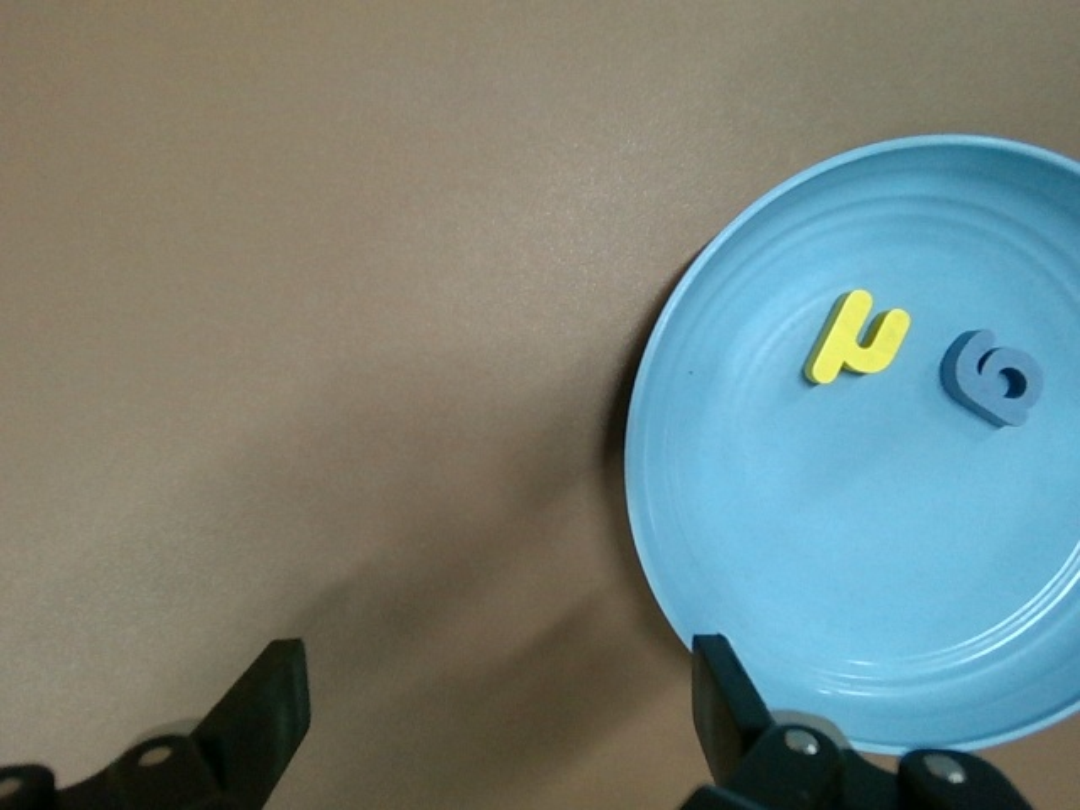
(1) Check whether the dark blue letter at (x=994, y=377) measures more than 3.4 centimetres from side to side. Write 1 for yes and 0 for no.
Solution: 0
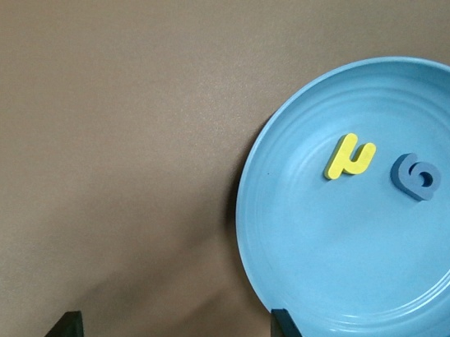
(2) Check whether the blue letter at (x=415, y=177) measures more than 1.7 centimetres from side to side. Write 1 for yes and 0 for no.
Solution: 1
